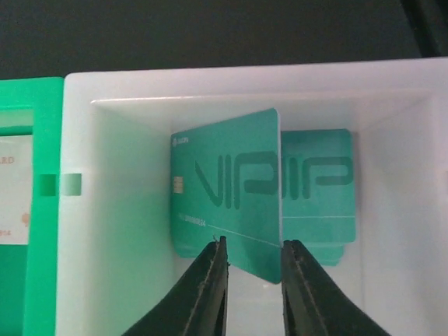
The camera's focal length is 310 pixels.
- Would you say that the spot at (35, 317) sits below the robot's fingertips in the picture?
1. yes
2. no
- 1. yes
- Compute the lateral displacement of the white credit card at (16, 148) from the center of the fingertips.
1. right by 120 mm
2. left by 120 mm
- 2. left by 120 mm
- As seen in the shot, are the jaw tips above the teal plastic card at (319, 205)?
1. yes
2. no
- 2. no
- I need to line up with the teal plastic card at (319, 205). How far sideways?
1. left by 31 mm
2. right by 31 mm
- 2. right by 31 mm
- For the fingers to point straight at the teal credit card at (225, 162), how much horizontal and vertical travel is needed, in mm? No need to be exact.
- Left by 11 mm, up by 15 mm
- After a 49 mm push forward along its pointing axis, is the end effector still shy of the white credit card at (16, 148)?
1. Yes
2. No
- 1. Yes
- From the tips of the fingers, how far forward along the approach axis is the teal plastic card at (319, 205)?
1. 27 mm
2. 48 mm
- 2. 48 mm
